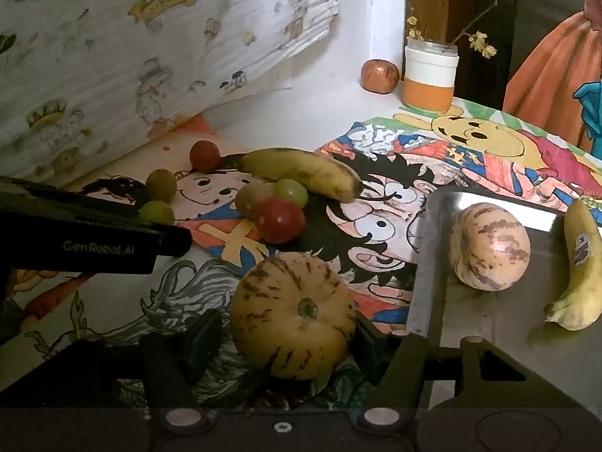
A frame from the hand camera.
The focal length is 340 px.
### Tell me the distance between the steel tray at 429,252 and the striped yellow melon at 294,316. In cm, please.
12.1 cm.

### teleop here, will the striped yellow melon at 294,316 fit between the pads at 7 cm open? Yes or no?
Yes.

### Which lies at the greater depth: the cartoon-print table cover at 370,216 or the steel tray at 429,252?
The cartoon-print table cover.

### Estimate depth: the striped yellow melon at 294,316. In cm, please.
11.3 cm.

